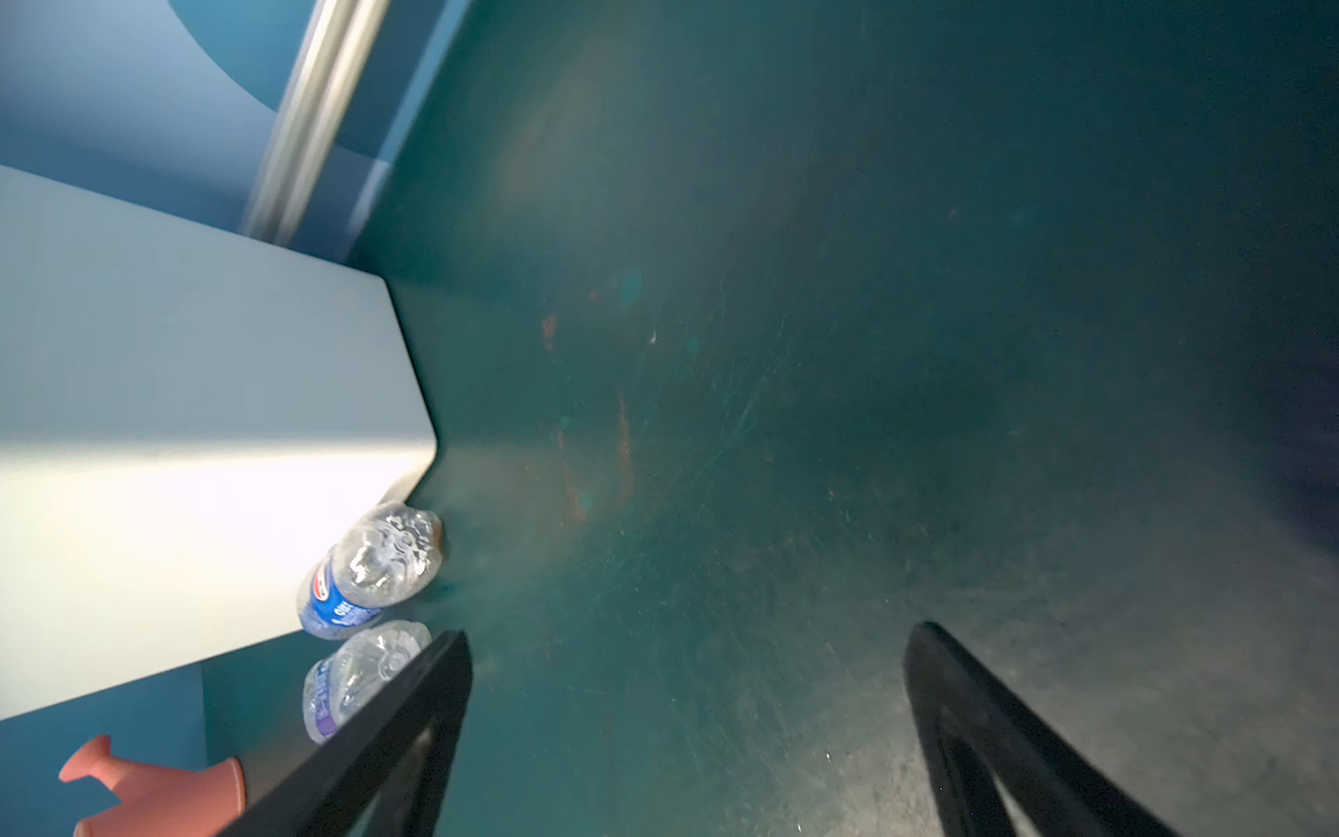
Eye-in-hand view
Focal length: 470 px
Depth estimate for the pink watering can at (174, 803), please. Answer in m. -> 0.497
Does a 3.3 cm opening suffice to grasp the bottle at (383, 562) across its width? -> No
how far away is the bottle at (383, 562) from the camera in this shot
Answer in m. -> 0.303
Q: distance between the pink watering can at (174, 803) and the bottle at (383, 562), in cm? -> 49.6
